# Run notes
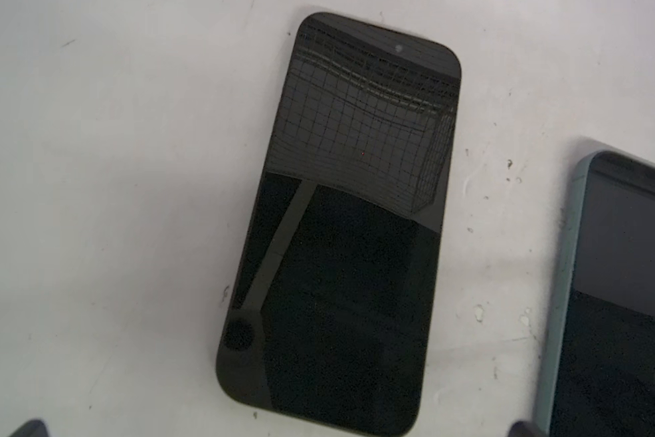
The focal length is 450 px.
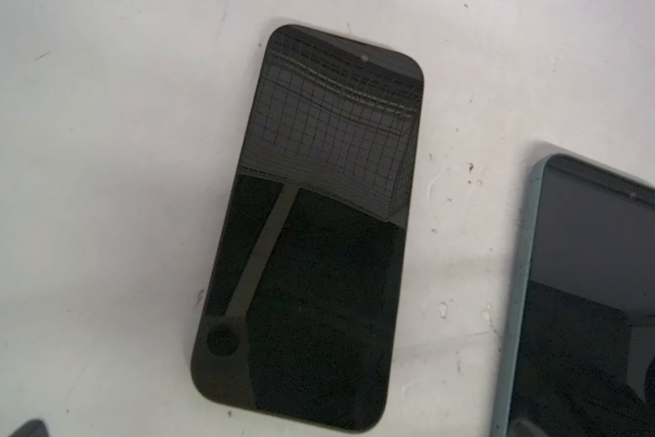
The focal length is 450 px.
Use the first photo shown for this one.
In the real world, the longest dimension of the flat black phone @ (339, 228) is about 0.149 m.
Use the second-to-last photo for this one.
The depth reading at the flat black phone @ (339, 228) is 0.171 m.
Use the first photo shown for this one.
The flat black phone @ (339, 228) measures 0.073 m across.
